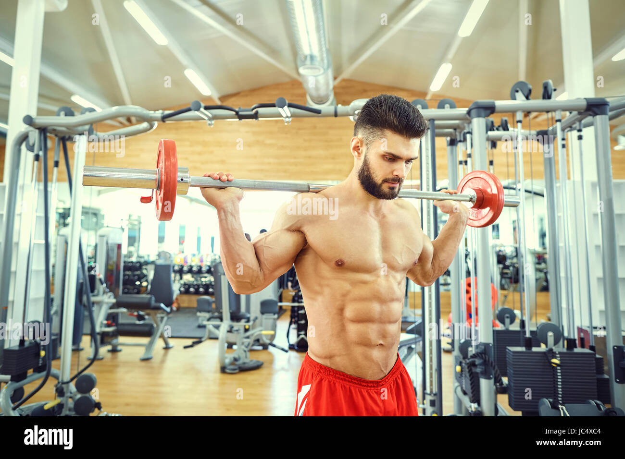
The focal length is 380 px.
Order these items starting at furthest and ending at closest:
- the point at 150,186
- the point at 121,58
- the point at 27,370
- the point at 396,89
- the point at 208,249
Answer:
the point at 208,249
the point at 396,89
the point at 121,58
the point at 27,370
the point at 150,186

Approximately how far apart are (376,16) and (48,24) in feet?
14.0

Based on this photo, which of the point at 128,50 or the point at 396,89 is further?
the point at 396,89

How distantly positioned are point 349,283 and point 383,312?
0.16 metres

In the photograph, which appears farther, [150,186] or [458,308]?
[458,308]

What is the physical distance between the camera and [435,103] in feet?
23.4

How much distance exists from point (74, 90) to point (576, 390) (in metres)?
7.22

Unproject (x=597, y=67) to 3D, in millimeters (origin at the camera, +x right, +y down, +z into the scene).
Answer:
(3595, -2044, 4742)

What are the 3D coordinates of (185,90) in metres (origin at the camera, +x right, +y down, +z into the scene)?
(-2.36, -2.59, 7.01)

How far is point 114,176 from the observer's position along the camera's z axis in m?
1.00

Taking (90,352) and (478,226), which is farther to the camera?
(90,352)

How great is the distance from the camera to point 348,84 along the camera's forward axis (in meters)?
7.49

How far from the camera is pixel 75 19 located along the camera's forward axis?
186 inches

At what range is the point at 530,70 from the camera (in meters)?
5.39

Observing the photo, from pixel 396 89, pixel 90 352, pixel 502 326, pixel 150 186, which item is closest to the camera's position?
pixel 150 186

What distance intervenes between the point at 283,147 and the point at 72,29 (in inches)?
141

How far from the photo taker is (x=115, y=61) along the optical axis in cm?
555

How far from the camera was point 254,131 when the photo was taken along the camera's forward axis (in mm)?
7191

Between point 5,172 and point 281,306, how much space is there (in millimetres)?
4750

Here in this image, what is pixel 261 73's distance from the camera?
282 inches

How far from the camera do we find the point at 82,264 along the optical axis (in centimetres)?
287

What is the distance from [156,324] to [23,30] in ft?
11.1

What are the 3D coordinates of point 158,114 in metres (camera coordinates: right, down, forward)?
(-1.13, -0.84, 2.75)
